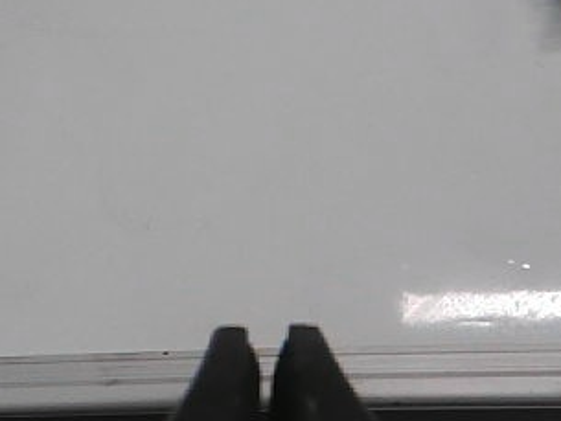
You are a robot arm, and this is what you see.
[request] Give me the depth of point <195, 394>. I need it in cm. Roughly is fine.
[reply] About 10 cm
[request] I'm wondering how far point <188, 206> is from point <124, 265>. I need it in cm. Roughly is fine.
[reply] About 3 cm
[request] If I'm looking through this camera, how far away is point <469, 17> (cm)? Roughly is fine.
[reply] About 35 cm
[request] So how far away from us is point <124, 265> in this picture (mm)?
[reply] About 339 mm
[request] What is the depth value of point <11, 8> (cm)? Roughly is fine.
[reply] About 36 cm
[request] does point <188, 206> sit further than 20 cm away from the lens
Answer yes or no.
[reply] Yes
